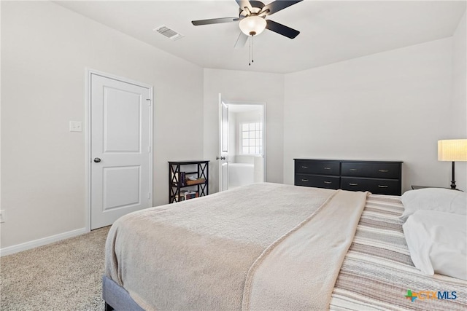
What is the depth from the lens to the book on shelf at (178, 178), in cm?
366.2
